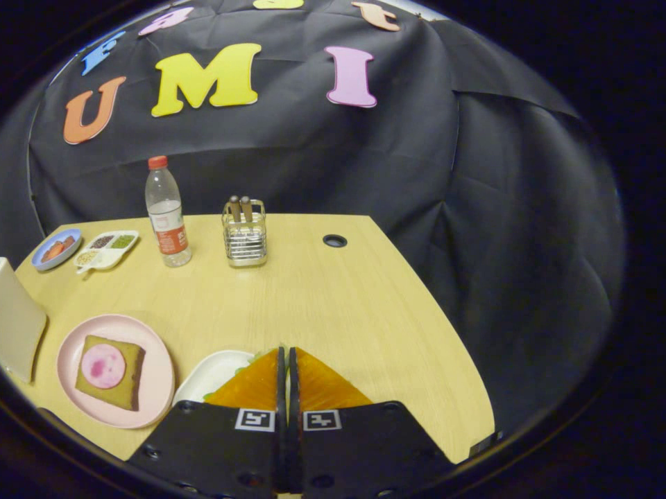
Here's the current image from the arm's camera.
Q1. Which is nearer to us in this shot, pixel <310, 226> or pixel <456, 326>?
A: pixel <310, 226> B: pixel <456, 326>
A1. A

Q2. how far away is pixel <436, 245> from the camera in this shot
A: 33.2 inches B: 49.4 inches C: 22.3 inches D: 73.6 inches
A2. A

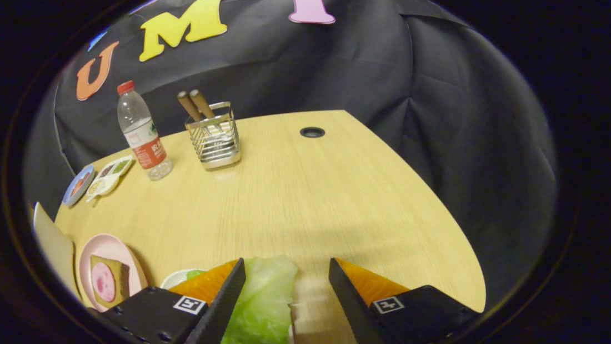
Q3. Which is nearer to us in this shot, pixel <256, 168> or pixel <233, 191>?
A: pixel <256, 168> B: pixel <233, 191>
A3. B

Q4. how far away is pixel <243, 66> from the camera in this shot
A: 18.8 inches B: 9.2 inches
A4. A

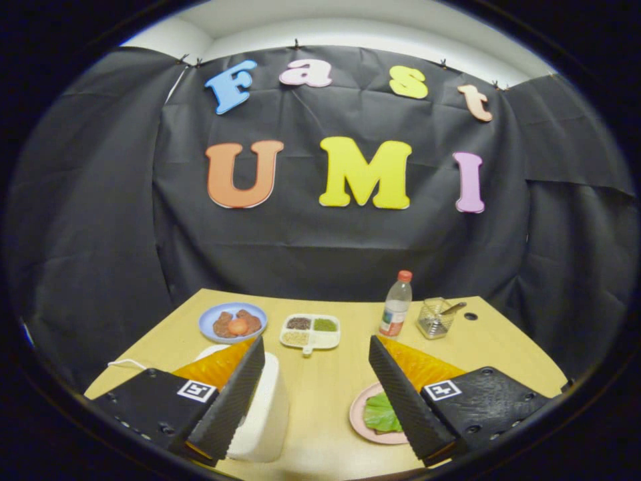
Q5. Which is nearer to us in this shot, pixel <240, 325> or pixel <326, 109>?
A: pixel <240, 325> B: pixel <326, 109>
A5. A

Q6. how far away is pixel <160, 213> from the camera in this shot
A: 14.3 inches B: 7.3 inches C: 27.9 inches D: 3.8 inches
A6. C

